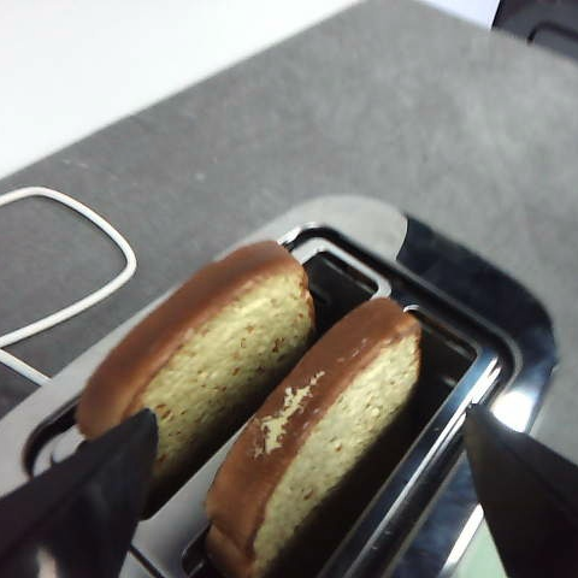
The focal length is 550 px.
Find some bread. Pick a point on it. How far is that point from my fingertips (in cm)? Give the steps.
Where the fingertips would meet: pixel (316, 420), depth ≈ 12.3 cm
Bread: pixel (331, 408), depth ≈ 16.9 cm
Ahead = object depth - fingertip depth = 16.9 - 12.3 = 4.6 cm
Right of the fingertips ≈ 0.5 cm
Down from the fingertips ≈ 0.7 cm
Total distance = sqrt(ahead^2 + right^2 + down^2) = sqrt(4.6^2 + 0.5^2 + 0.7^2) = 4.7 cm
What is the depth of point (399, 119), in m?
0.69
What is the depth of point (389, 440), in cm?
23.4
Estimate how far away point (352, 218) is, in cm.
28.3
